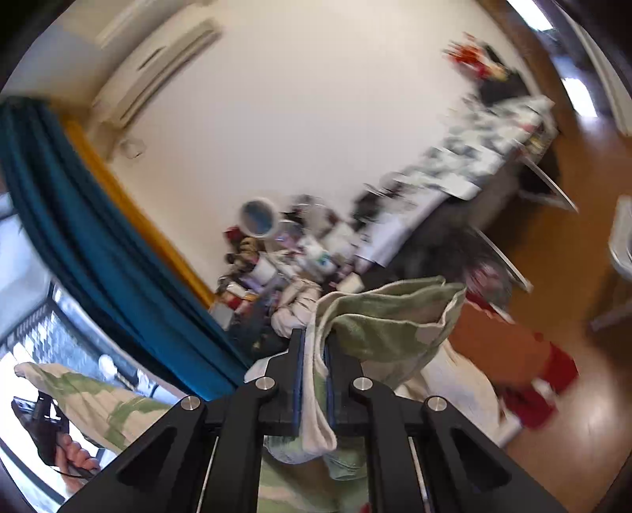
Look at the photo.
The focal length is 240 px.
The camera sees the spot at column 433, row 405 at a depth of 6.6 centimeters.
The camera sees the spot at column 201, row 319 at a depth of 70.5 centimeters.
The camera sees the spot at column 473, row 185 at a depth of 62.9 centimeters.
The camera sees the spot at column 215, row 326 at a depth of 73.7 centimeters.
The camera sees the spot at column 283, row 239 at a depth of 100.0 centimeters.
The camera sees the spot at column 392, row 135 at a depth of 104.6 centimeters.
